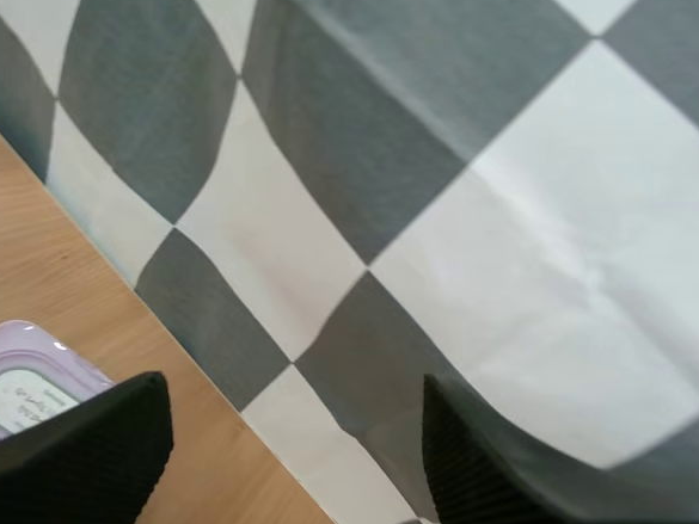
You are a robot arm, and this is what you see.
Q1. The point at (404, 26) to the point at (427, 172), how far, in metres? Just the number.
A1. 0.072

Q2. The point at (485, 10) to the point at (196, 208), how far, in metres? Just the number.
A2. 0.266

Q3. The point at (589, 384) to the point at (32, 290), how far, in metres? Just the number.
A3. 0.413

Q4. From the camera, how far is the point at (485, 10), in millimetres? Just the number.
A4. 214

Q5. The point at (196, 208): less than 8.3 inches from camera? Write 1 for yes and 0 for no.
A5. 0

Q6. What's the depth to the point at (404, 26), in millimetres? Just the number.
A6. 226

